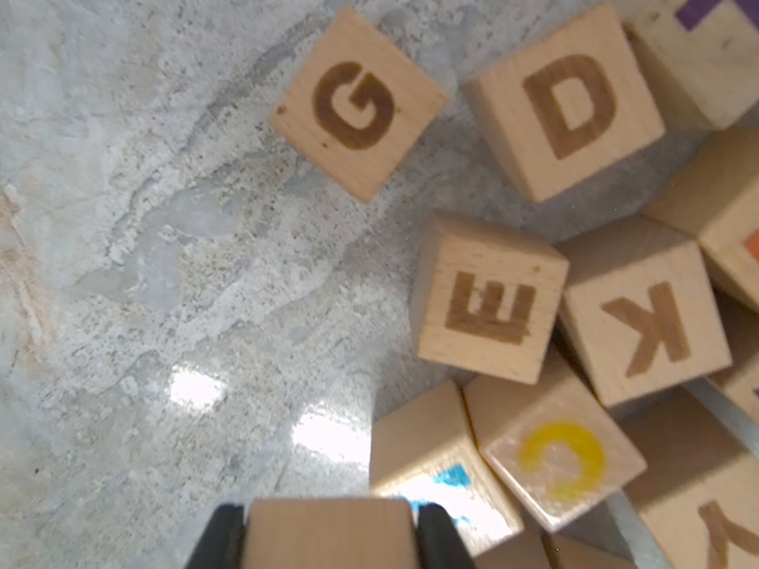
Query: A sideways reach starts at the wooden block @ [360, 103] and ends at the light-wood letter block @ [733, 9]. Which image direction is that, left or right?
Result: right
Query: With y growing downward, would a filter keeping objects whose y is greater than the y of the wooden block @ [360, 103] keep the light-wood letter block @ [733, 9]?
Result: no
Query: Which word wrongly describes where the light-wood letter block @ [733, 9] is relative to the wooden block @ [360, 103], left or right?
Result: left
